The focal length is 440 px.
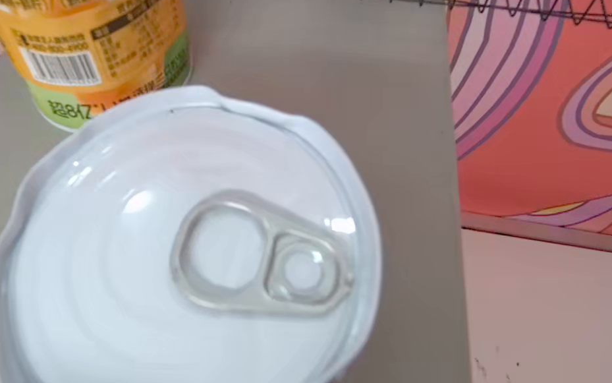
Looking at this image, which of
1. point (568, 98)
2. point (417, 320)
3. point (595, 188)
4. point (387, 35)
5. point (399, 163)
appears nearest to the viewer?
point (417, 320)

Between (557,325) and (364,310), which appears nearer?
(364,310)

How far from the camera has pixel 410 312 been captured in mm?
145

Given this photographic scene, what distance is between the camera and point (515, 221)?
602 millimetres

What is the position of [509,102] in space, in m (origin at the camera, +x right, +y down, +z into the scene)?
(0.200, -0.085, 0.486)

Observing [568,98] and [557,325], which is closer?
[568,98]

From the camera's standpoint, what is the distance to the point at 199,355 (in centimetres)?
7.1

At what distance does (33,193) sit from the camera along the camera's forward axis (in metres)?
0.087

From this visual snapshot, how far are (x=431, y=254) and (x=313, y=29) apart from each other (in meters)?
0.114

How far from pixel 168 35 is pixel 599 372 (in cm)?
53.3

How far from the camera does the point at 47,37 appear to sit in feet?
0.444

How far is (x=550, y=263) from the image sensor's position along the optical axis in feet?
1.861

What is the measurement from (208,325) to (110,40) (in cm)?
11.2

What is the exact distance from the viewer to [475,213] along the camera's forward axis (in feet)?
1.988

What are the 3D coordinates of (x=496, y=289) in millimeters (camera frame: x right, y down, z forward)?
(208, 104, 542)

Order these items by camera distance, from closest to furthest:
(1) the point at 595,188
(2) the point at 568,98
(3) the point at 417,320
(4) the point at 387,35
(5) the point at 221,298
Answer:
(5) the point at 221,298
(3) the point at 417,320
(4) the point at 387,35
(2) the point at 568,98
(1) the point at 595,188

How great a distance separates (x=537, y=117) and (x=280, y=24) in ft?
1.229

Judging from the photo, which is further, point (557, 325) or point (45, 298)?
point (557, 325)

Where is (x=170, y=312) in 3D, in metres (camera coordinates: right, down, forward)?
(-0.024, 0.020, 0.075)

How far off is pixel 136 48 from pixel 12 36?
0.042 metres

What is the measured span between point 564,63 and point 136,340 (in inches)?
18.71

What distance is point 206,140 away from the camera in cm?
9.4

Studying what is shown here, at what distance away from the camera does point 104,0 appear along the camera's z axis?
5.30 inches
